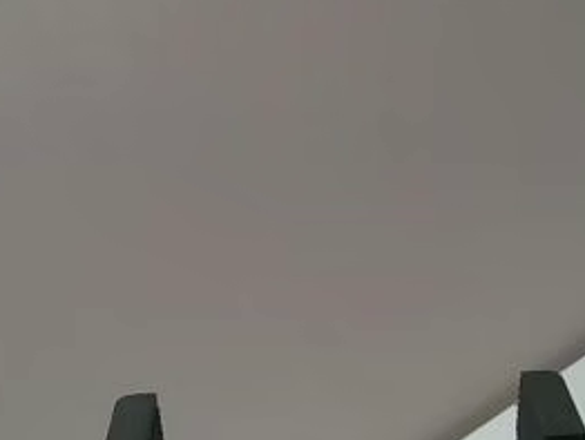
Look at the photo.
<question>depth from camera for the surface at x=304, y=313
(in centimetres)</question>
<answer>38 centimetres.</answer>
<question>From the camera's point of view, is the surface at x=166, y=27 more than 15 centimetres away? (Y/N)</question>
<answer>Y.</answer>
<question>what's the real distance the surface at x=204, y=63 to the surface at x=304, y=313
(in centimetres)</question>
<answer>12 centimetres.</answer>
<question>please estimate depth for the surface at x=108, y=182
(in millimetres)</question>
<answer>320 millimetres.</answer>
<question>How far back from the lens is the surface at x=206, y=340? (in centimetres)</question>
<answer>36 centimetres.</answer>
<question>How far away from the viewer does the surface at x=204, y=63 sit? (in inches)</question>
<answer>13 inches.</answer>
